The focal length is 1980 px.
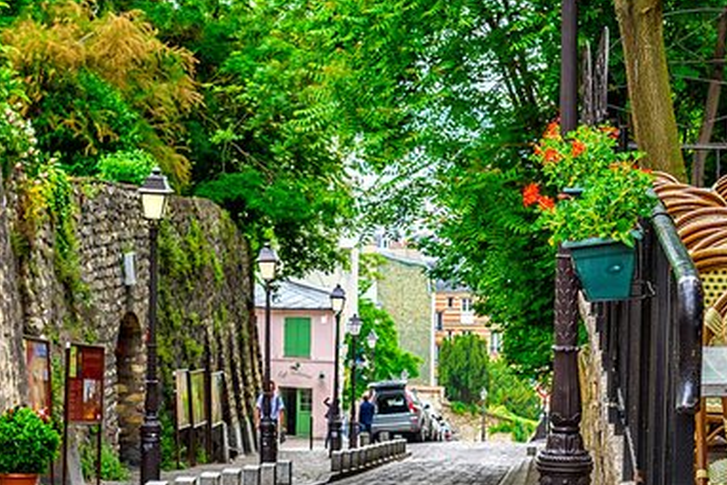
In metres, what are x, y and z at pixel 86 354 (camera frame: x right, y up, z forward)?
(-3.60, -1.46, 25.88)

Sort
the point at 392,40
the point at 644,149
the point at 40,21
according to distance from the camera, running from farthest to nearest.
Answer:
1. the point at 40,21
2. the point at 392,40
3. the point at 644,149

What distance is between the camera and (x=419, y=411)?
68.1 metres

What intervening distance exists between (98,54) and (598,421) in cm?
2033

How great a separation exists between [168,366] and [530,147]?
29.8ft

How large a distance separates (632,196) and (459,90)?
771 inches

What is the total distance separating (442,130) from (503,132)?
1.06 meters

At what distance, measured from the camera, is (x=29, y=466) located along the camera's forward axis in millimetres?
15811

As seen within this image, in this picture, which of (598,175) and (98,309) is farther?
(98,309)

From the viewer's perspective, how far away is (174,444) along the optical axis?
33611 millimetres

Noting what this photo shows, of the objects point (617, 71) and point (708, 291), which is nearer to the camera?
point (708, 291)

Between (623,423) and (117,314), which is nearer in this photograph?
(623,423)

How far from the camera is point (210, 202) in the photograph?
38635 millimetres

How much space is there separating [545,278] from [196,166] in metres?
13.9

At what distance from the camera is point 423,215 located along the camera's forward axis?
106 feet

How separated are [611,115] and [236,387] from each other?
13.7 metres

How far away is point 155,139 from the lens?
1373 inches

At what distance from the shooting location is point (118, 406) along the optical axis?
31.9 meters

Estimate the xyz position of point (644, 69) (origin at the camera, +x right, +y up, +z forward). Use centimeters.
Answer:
(278, 172, 1958)

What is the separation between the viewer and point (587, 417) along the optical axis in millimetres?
16165

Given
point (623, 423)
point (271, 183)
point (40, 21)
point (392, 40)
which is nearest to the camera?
point (623, 423)

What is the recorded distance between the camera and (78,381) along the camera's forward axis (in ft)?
84.7

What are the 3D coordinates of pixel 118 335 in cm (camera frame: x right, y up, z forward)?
(-386, -147, 3136)
